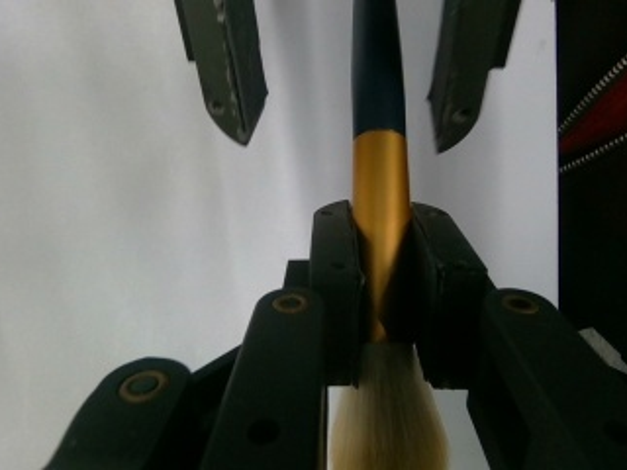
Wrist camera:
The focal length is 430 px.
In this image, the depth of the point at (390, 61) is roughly 100 millimeters.
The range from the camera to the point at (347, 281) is 76 millimeters.
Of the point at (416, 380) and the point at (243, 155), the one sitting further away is the point at (243, 155).
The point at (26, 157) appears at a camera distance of 178 millimeters.
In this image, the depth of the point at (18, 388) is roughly 197 millimeters.
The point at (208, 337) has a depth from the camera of 201 millimeters.
